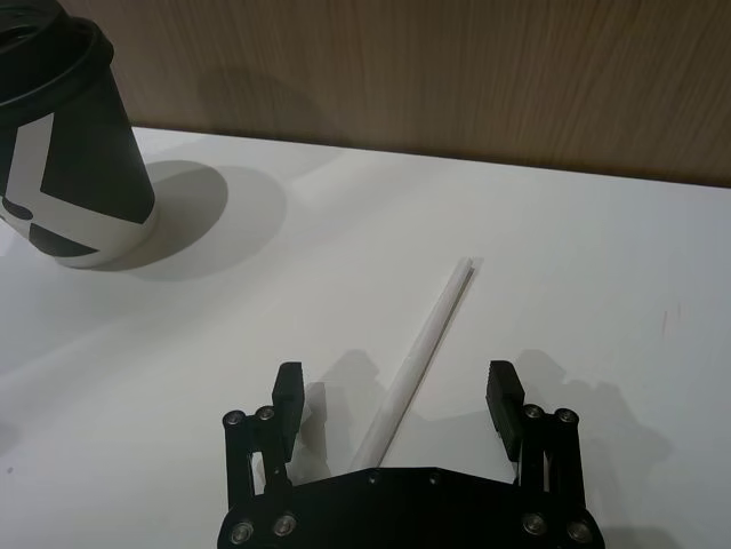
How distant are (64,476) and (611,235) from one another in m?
0.269

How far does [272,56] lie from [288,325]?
0.163 m

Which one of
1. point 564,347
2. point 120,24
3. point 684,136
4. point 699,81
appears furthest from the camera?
point 120,24

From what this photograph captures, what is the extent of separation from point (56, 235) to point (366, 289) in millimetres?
149

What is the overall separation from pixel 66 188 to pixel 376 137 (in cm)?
17.3

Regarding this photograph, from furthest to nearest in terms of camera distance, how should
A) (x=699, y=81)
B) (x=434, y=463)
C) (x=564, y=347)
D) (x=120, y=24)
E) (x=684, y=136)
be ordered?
(x=120, y=24), (x=684, y=136), (x=699, y=81), (x=564, y=347), (x=434, y=463)

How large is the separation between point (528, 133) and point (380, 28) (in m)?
0.102

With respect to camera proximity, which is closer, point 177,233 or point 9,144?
point 9,144

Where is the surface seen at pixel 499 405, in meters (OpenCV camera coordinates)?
(0.047, 0.047, 0.160)

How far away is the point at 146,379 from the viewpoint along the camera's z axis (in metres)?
0.193

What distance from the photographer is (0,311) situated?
8.68 inches

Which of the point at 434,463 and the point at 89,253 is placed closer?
the point at 434,463

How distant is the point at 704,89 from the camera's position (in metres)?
0.218

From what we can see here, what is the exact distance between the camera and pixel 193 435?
0.177 metres

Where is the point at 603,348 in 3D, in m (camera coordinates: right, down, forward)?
(0.102, 0.032, 0.193)

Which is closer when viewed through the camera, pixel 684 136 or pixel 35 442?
pixel 35 442

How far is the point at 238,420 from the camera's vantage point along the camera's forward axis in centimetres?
14.8

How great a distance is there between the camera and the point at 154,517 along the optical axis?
15.9cm

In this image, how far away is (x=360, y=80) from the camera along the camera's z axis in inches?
10.28

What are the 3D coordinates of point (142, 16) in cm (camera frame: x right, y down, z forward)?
(-13.4, -15.3, 26.4)

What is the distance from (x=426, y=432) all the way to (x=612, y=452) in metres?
0.069

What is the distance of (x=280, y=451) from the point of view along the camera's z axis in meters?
0.141

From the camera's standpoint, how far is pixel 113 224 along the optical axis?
22.2 cm
